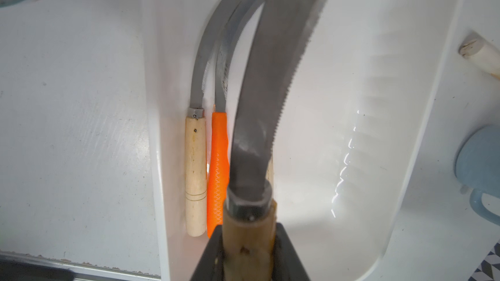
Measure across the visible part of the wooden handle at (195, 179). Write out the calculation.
True size: about 13.0 cm
Edge pixels: (195, 118), (196, 236)
Size in pixels = sqrt((196 - 195)^2 + (236 - 118)^2) = 118 px
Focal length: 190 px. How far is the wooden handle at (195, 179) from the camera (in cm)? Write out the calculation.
Depth = focal length * true size / size in pixels = 190 * 13.0 / 118 = 20.9 cm
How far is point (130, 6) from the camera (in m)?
0.175
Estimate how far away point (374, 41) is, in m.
0.220
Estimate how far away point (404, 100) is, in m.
0.202
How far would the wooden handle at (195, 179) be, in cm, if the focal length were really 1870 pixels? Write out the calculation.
Depth = focal length * true size / size in pixels = 1870 * 13.0 / 118 = 206.0 cm
